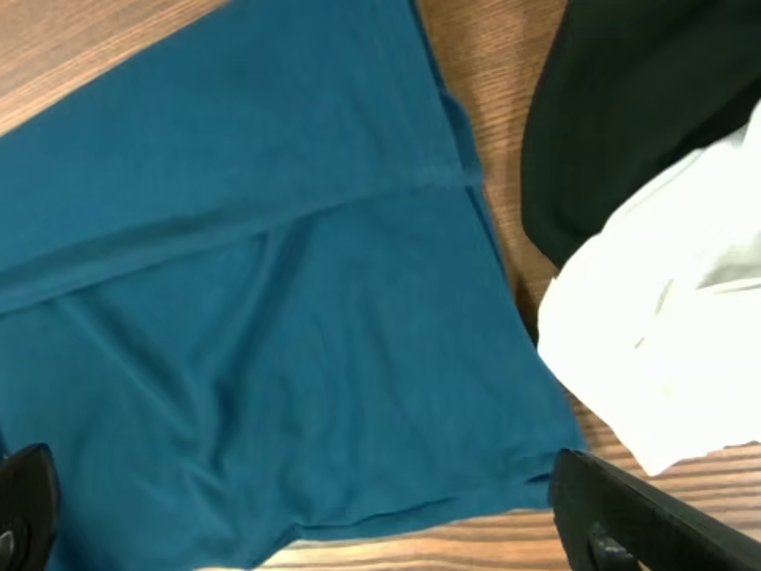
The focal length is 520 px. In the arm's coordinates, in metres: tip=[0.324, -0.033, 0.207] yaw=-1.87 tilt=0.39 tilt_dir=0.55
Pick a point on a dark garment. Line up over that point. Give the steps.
Dark garment: at (663, 68)
Going straight down, the gripper lands at: (428, 283)
Gap right in the picture ≈ 0.096 m
Gap up in the picture ≈ 0.103 m
Picture right, in the arm's axes = (cos(yaw), sin(yaw)) = (cos(-1.87), sin(-1.87)) = (-0.295, -0.956)
Picture up, in the arm's axes = (-sin(yaw), cos(yaw)) = (0.956, -0.295)
Move = gap right × picture right + gap up × picture up = 0.096 × (-0.295, -0.956) + 0.103 × (0.956, -0.295) = (0.070, -0.122) m
Goal = tip + move = (0.324, -0.033) + (0.070, -0.122) = (0.394, -0.155) m
Length of the move = √(0.070² + (-0.122)²) = 0.141 m
Lined up before moving (within 0.02 m)? 0.141 ≥ 0.02, so no
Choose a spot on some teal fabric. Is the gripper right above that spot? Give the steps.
Teal fabric: at (184, 292)
Going straight down, the gripper lands at: (428, 283)
Gap right in the picture ≈ -0.164 m
Gap up in the picture ≈ -0.017 m
Picture right, in the arm's axes = (cos(yaw), sin(yaw)) = (cos(-1.87), sin(-1.87)) = (-0.295, -0.956)
Picture up, in the arm's axes = (-sin(yaw), cos(yaw)) = (0.956, -0.295)
Move = gap right × picture right + gap up × picture up = -0.164 × (-0.295, -0.956) + (-0.017) × (0.956, -0.295) = (0.032, 0.162) m
Goal = tip + move = (0.324, -0.033) + (0.032, 0.162) = (0.356, 0.129) m
Length of the move = √(0.032² + 0.162²) = 0.165 m
Lined up (within 0.02 m)? 0.165 ≥ 0.02, so no
